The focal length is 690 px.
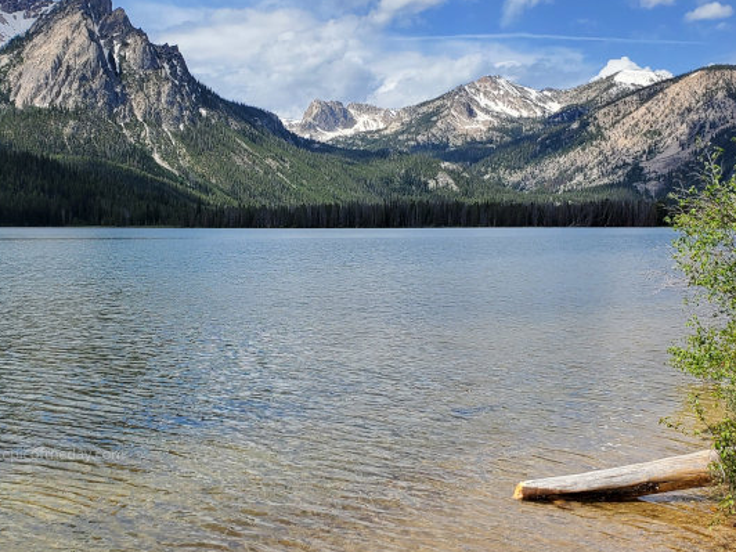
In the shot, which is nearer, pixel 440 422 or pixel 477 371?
pixel 440 422

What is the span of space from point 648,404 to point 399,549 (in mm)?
13001

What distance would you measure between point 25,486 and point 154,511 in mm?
3466

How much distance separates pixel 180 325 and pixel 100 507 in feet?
84.9

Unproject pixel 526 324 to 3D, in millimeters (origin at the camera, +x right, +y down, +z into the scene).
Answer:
(8950, 2724, 38856)

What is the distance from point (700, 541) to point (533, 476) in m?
4.29

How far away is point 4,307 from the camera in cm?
4584

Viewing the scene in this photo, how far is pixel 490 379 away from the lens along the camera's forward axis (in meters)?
25.8

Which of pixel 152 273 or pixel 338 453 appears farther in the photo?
pixel 152 273

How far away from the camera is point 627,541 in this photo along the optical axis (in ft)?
38.8

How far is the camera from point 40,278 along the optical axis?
6591cm

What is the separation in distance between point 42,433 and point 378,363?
1324 centimetres

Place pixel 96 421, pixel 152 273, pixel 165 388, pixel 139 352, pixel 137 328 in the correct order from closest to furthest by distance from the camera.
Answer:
pixel 96 421
pixel 165 388
pixel 139 352
pixel 137 328
pixel 152 273

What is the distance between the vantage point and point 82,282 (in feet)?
206

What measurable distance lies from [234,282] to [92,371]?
36771 mm

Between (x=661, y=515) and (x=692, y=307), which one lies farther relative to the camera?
(x=692, y=307)

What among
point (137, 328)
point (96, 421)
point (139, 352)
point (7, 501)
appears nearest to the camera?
point (7, 501)

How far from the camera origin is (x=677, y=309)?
44.6 m

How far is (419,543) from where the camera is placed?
12.1 metres

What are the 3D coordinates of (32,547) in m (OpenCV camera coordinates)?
(-5.70, 4.61, 12.28)

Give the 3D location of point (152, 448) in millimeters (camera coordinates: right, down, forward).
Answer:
(-5398, 4343, 17923)

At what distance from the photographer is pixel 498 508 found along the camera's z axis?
44.7ft

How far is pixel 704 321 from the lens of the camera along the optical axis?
127 ft
